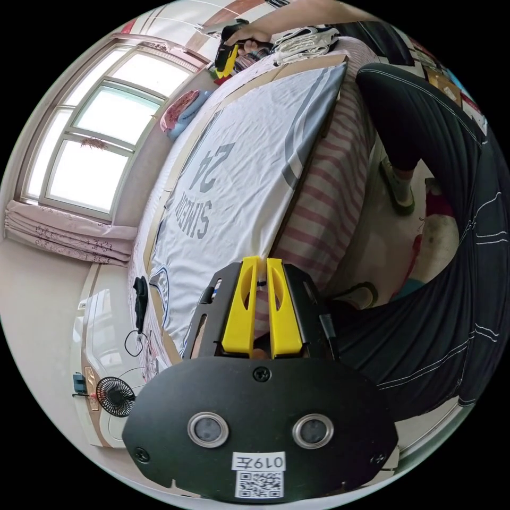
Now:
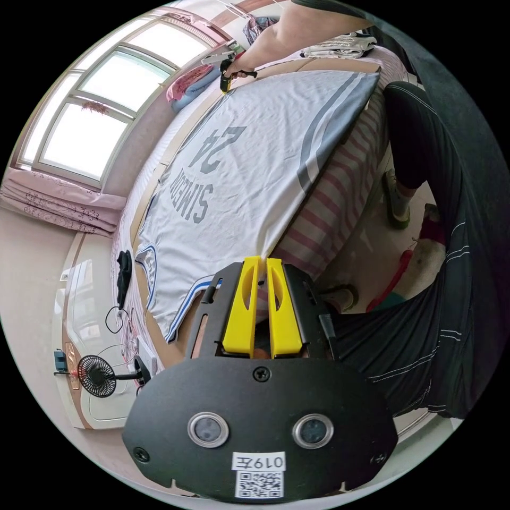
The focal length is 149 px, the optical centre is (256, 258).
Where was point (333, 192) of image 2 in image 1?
[323, 185]
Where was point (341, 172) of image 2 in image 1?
[328, 164]
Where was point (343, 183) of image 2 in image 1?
[333, 174]
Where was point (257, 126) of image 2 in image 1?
[245, 140]
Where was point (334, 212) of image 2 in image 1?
[329, 204]
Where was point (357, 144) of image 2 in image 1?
[339, 134]
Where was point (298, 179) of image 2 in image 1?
[284, 178]
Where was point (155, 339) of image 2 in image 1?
[171, 356]
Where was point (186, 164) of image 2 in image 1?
[187, 187]
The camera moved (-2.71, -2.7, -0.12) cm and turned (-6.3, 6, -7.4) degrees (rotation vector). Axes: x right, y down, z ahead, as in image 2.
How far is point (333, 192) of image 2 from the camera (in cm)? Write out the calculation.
Same point in image 1: (323, 185)
Lens distortion: too large to triangulate
Depth by eye ≈ 26.1 cm
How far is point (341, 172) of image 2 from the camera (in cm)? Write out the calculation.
Same point in image 1: (328, 164)
Lens distortion: too large to triangulate
Depth by eye ≈ 25.2 cm
